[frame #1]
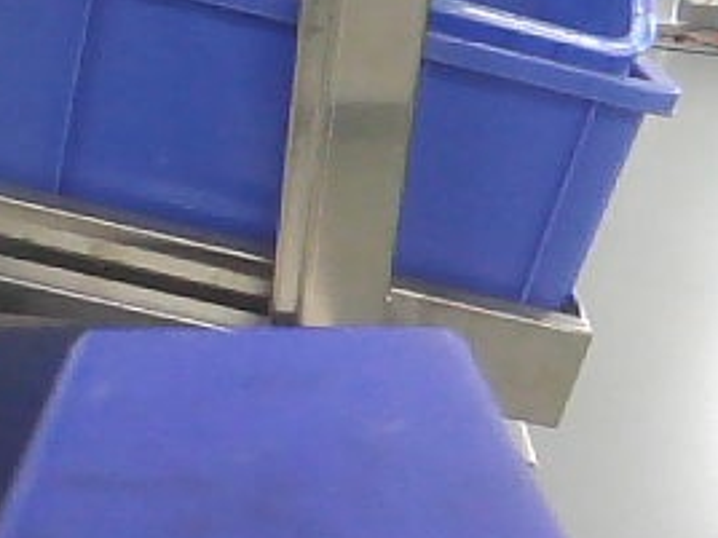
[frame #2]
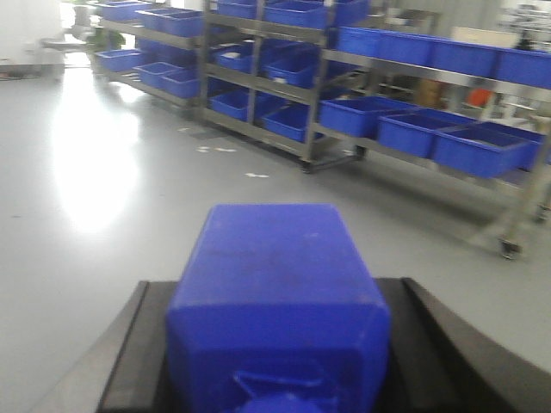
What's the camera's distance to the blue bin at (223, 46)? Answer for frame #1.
73 cm.
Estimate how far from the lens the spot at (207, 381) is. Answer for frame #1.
11 cm.
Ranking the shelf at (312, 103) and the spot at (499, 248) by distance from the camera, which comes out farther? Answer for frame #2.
The shelf at (312, 103).
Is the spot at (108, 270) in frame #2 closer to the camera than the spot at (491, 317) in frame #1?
No.
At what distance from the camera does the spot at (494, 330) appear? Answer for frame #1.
78 cm.
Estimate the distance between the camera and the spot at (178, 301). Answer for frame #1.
74 cm.
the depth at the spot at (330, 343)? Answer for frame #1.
11 cm.
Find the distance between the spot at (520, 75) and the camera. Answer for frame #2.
207 cm.
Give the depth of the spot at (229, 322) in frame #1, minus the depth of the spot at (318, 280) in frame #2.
65 cm.
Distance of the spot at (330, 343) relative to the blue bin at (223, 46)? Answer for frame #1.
64 cm.
